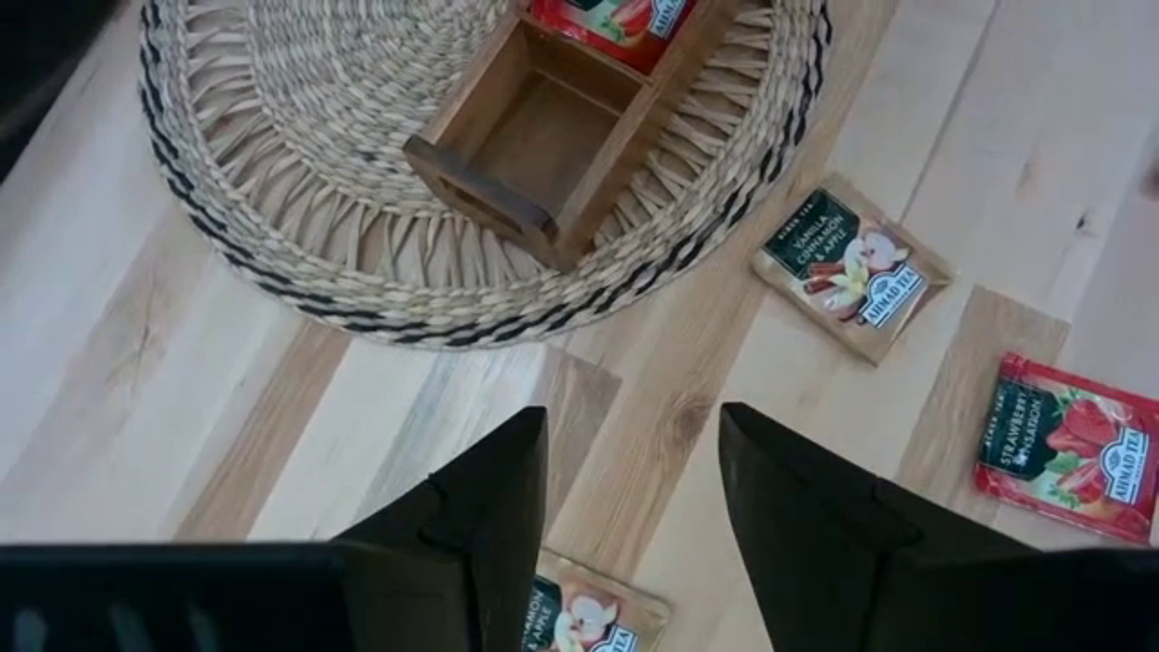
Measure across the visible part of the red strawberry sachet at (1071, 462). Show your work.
Real size ≈ 6.4 cm
Edge pixels: (1054, 515), (1098, 383)
Size in the image = √((1098 − 1054)² + (515 − 383)²) = 139 px
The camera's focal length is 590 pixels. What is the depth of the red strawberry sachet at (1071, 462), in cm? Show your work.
Distance from the camera = focal length × real size / size in the image = 590 × 6.4 / 139 = 27.2 cm
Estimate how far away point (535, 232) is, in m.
0.24
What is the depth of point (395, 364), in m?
0.29
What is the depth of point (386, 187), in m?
0.30
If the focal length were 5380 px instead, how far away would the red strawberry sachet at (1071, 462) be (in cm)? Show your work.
Distance from the camera = focal length × real size / size in the image = 5380 × 6.4 / 139 = 247.7 cm
